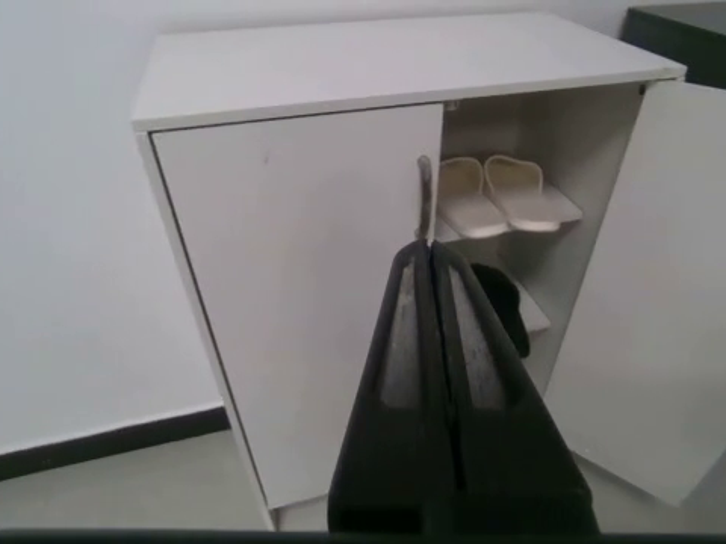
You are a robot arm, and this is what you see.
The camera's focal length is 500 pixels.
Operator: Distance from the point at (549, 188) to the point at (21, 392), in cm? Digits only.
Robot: 90.4
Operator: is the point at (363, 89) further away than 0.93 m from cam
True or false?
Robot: False.
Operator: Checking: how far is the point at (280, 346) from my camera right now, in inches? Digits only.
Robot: 21.0
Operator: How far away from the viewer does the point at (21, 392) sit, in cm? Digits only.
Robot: 84.3
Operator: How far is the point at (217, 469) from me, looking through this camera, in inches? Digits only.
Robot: 37.4
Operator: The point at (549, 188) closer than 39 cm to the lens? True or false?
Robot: False.
